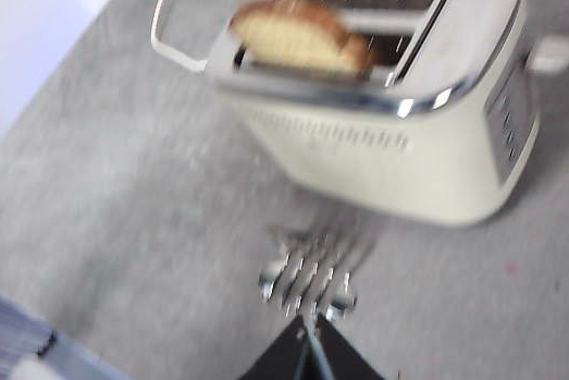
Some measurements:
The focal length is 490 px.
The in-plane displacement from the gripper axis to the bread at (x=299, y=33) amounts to 8 millimetres left and 78 millimetres up.
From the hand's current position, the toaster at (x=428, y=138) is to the right.
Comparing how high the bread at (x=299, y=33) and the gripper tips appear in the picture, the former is higher.
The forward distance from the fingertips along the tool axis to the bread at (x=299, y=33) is 267 millimetres.
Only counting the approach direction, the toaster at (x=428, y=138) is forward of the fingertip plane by 234 millimetres.
